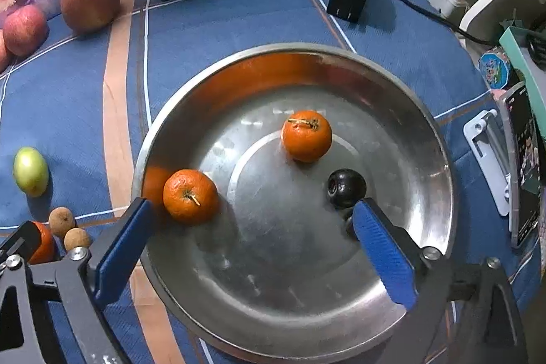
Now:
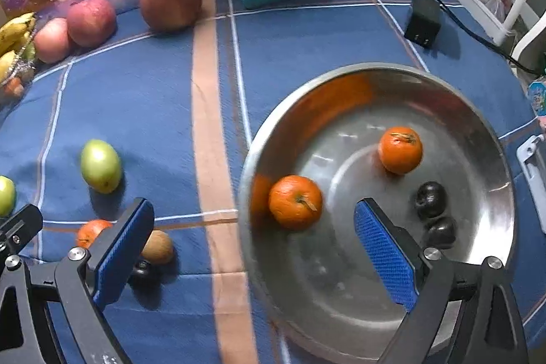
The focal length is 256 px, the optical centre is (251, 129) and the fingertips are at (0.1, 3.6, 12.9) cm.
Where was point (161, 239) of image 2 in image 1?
[78, 236]
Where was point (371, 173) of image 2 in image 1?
[277, 161]
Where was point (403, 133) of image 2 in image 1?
[304, 119]
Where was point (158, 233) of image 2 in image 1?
[77, 230]
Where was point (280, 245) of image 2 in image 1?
[177, 240]
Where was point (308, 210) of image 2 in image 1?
[196, 205]
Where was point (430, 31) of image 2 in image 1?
[354, 5]
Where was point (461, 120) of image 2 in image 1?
[387, 100]
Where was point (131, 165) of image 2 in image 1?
[57, 167]
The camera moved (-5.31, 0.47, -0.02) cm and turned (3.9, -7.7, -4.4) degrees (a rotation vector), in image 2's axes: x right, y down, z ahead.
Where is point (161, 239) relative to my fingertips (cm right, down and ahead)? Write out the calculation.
Same point in image 1: (78, 236)
Lens distortion: too large to triangulate
Estimated depth ≈ 16.1 cm
Right of the camera ≈ -6.4 cm
Down from the camera ≈ 7.8 cm
Offset = (right, down, depth) − fingertips = (-6.4, 7.8, 16.1) − (0.1, 3.6, 12.9) = (-6.5, 4.2, 3.2) cm
Between the fingers? no
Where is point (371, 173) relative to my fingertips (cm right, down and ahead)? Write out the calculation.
Same point in image 1: (277, 161)
Lens distortion: too large to triangulate
Estimated depth ≈ 18.6 cm
Right of the camera ≈ 9.6 cm
Down from the camera ≈ 3.5 cm
Offset = (right, down, depth) − fingertips = (9.6, 3.5, 18.6) − (0.1, 3.6, 12.9) = (9.5, -0.1, 5.7) cm
Between the fingers? no
